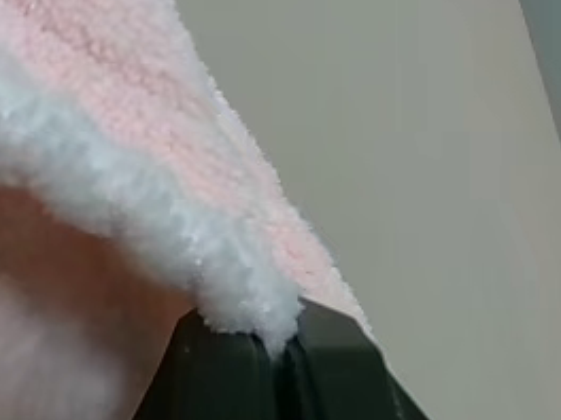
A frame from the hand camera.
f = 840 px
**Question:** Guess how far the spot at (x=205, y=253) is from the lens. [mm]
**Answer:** 78 mm

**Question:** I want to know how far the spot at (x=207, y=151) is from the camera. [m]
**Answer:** 0.090 m

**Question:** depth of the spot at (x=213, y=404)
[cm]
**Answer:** 6.9 cm

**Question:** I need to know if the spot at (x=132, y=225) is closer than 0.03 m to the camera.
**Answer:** nope

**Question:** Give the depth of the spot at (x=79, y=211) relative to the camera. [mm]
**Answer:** 76 mm

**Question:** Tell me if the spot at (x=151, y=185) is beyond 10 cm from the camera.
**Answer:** nope

